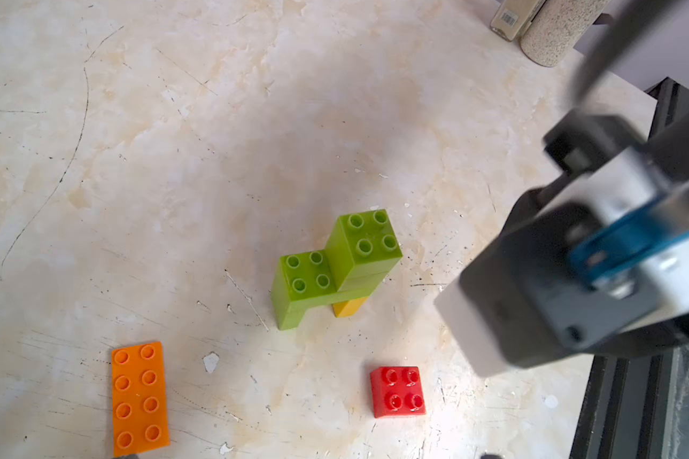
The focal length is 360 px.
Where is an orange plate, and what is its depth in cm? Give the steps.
Pixel: (138, 362)
Endpoints: (112, 401), (165, 396)
Size in the image = sqrt((165 - 112)**2 + (401 - 396)**2) = 53 px
True size ~ 3.3 cm
Depth = focal length * true size / size in the image = 360 * 3.3 / 53 = 22.4 cm
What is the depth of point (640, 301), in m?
0.092
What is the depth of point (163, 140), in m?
0.332
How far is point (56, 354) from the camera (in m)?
0.242
